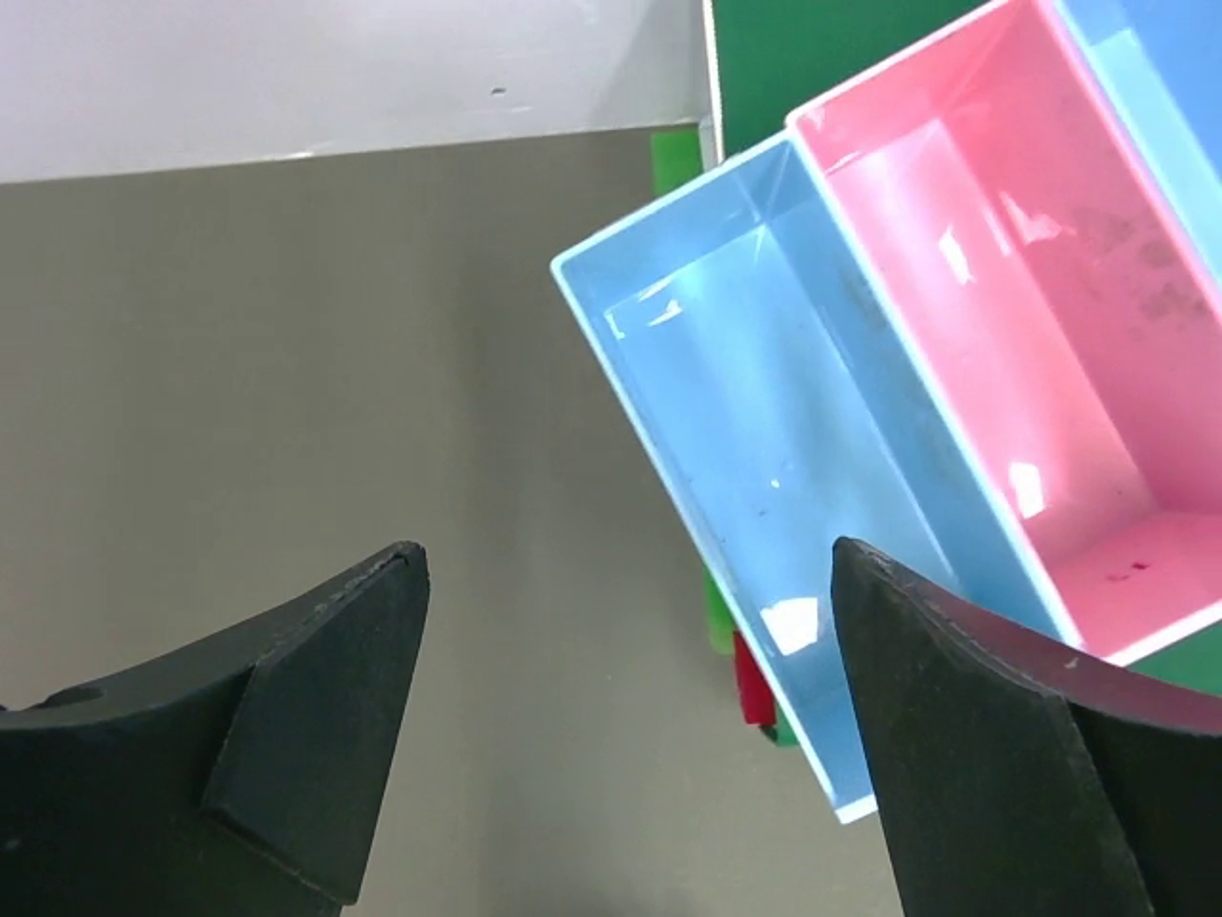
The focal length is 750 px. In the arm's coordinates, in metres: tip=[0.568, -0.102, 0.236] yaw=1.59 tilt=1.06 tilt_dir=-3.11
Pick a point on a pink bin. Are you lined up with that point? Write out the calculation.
Pink bin: at (1051, 297)
Spot straight below the gripper: (640, 584)
Offset right in the image ≈ 0.138 m
Offset up in the image ≈ 0.090 m
Image right, in the arm's axes = (cos(yaw), sin(yaw)) = (cos(1.59), sin(1.59)) = (-0.019, 1.000)
Image up, in the arm's axes = (-sin(yaw), cos(yaw)) = (-1.000, -0.019)
Move = offset right * image right + offset up * image up = 0.138 * (-0.019, 1.000) + 0.090 * (-1.000, -0.019) = (-0.093, 0.136) m
Goal = tip + move = (0.568, -0.102) + (-0.093, 0.136) = (0.475, 0.034) m
Distance to move = sqrt((-0.093)^2 + 0.136^2) = 0.165 m
Lined up (within 0.02 m)? 0.165 >= 0.02, so no
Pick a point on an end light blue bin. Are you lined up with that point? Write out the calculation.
End light blue bin: at (1152, 52)
Spot straight below the gripper: (640, 584)
Offset right in the image ≈ 0.176 m
Offset up in the image ≈ 0.174 m
Image right, in the arm's axes = (cos(yaw), sin(yaw)) = (cos(1.59), sin(1.59)) = (-0.019, 1.000)
Image up, in the arm's axes = (-sin(yaw), cos(yaw)) = (-1.000, -0.019)
Move = offset right * image right + offset up * image up = 0.176 * (-0.019, 1.000) + 0.174 * (-1.000, -0.019) = (-0.177, 0.173) m
Goal = tip + move = (0.568, -0.102) + (-0.177, 0.173) = (0.391, 0.071) m
Distance to move = sqrt((-0.177)^2 + 0.173^2) = 0.248 m
Lined up (within 0.02 m)? 0.248 >= 0.02, so no
